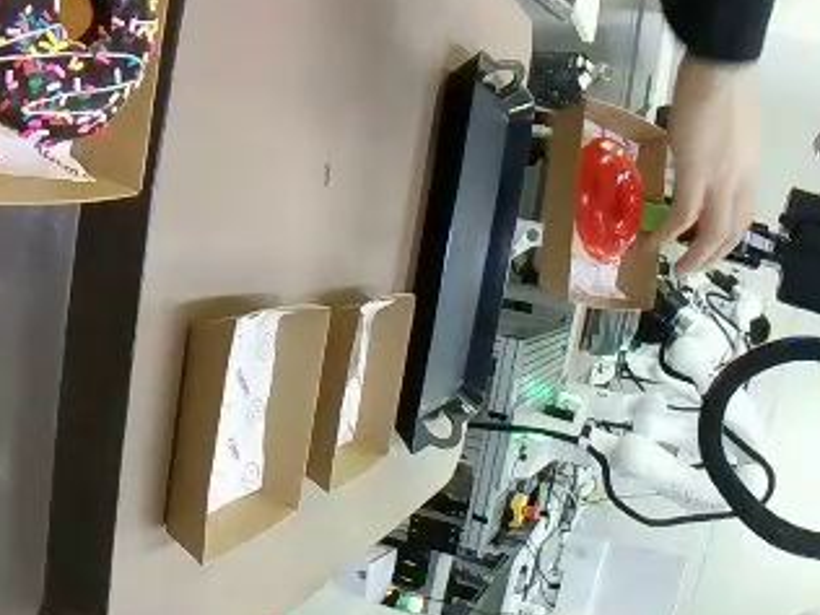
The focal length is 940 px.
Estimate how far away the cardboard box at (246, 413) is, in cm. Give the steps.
Actual size ≈ 14.7 cm
Endpoints: (229, 549), (260, 312)
Size in pixels = √((260 - 229)² + (549 - 312)²) = 239 px
Distance from the camera = focal length · actual size / size in pixels = 940 · 14.7 / 239 = 57.8 cm
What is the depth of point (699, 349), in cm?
295.0
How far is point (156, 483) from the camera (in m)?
0.511
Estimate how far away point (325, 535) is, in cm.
78.8
